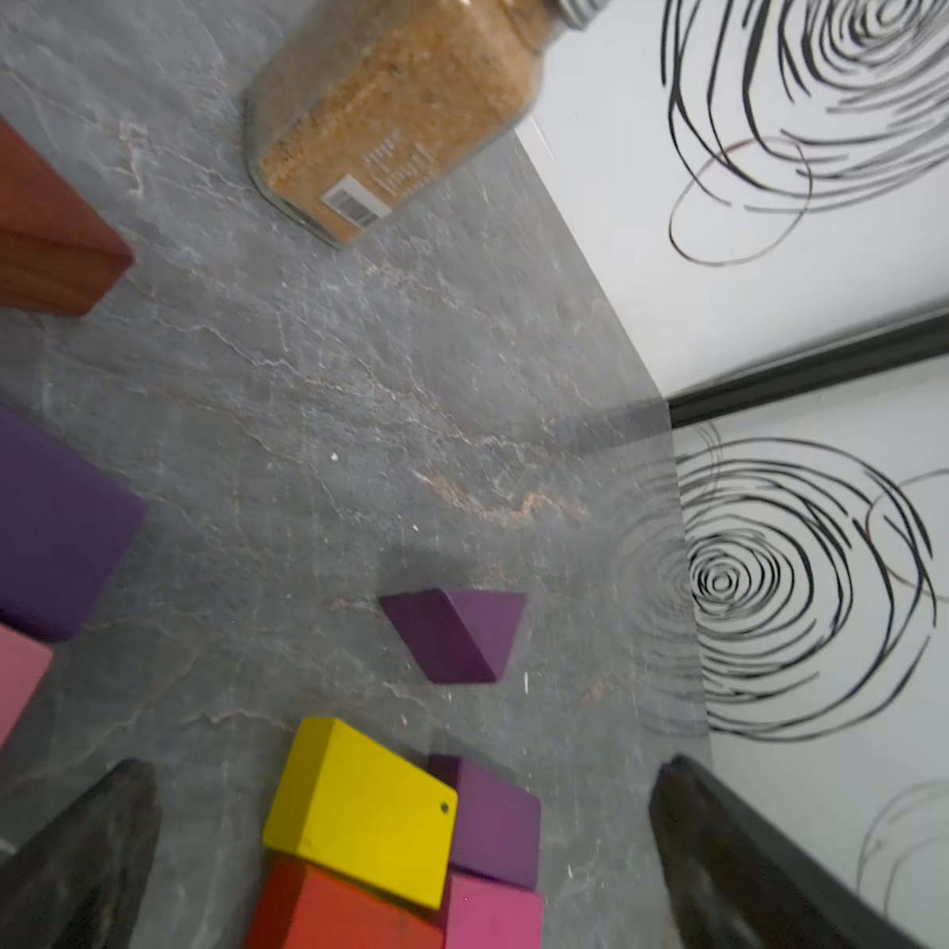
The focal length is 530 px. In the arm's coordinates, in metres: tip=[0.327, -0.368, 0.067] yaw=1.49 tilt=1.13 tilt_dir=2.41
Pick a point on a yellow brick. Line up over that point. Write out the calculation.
Yellow brick: pixel (361, 815)
Spot straight below the gripper: (211, 754)
Gap right in the image ≈ 0.037 m
Gap up in the image ≈ -0.016 m
Image right, in the arm's axes = (cos(yaw), sin(yaw)) = (cos(1.49), sin(1.49)) = (0.081, 0.997)
Image up, in the arm's axes = (-sin(yaw), cos(yaw)) = (-0.997, 0.081)
Move = gap right * image right + gap up * image up = 0.037 * (0.081, 0.997) + (-0.016) * (-0.997, 0.081) = (0.019, 0.036) m
New position = tip + move = (0.327, -0.368) + (0.019, 0.036) = (0.346, -0.332) m
Distance to move = sqrt(0.019^2 + 0.036^2) = 0.041 m
Lined up before the move (within 0.02 m)? 0.041 >= 0.02, so no
